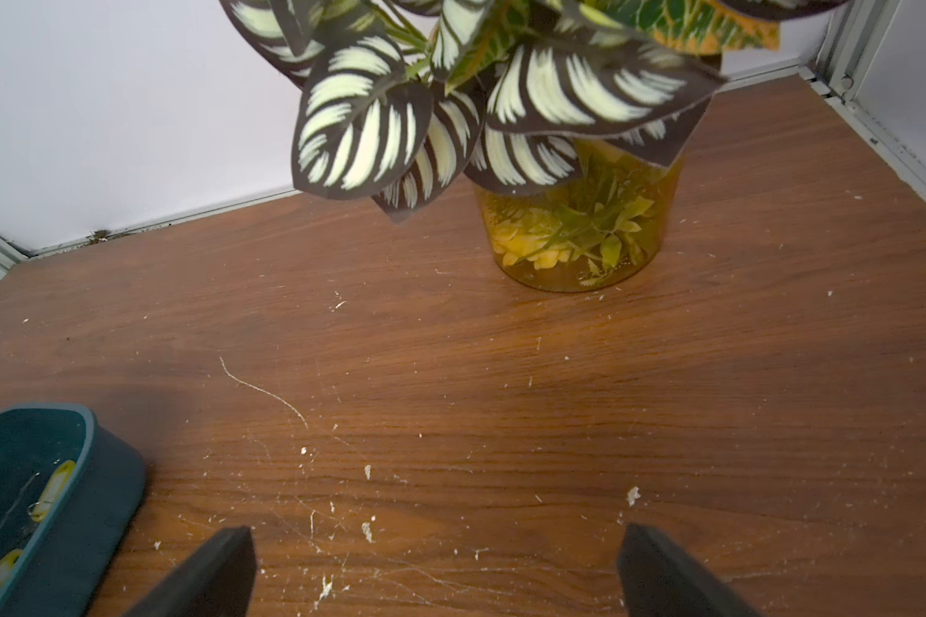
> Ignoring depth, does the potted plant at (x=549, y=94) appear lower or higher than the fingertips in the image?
In the image, the potted plant at (x=549, y=94) appears higher than the fingertips.
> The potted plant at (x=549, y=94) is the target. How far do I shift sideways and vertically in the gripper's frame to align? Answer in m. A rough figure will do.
It's 0.03 m right and 0.09 m up.
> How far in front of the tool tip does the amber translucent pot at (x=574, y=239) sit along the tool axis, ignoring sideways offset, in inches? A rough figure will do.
Looks like 9 in.
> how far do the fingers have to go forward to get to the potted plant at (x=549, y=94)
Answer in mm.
It's 68 mm.
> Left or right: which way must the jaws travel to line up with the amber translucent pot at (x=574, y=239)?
I'm going with right.
